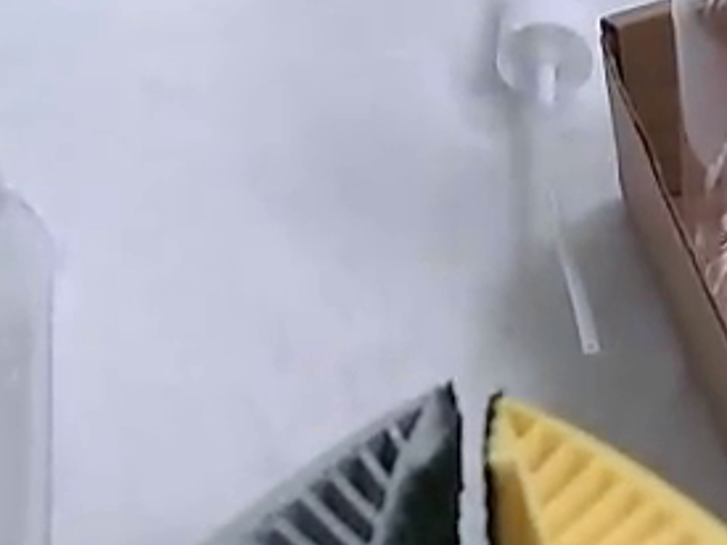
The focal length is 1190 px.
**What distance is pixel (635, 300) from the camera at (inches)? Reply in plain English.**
The distance from the camera to pixel (635, 300) is 9.7 inches.

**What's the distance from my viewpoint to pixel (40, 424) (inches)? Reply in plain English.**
Along the camera's viewing axis, pixel (40, 424) is 10.2 inches out.

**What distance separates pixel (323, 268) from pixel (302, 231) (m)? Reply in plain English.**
The straight-line distance between pixel (323, 268) and pixel (302, 231) is 0.013 meters.

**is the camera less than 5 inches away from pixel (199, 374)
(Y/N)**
N.

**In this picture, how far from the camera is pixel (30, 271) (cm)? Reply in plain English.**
Relative to the camera, pixel (30, 271) sits at a depth of 28.6 centimeters.

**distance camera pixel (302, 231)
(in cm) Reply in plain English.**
The range from the camera to pixel (302, 231) is 27.8 centimeters.

